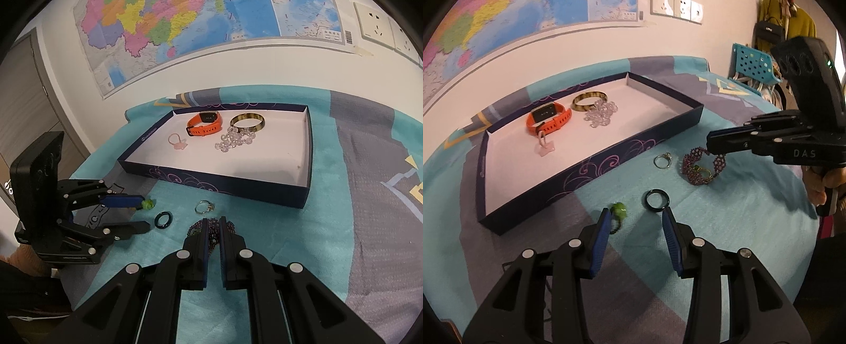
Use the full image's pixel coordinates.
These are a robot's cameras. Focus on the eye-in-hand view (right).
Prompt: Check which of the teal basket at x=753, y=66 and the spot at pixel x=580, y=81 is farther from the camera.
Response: the teal basket at x=753, y=66

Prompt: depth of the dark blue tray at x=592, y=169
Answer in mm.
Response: 143 millimetres

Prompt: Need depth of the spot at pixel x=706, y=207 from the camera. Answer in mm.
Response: 138 millimetres

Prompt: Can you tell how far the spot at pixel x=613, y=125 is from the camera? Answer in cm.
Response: 21.3 centimetres

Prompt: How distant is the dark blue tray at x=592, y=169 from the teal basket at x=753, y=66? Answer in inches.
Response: 35.9 inches

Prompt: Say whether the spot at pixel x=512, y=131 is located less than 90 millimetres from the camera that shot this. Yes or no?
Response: no

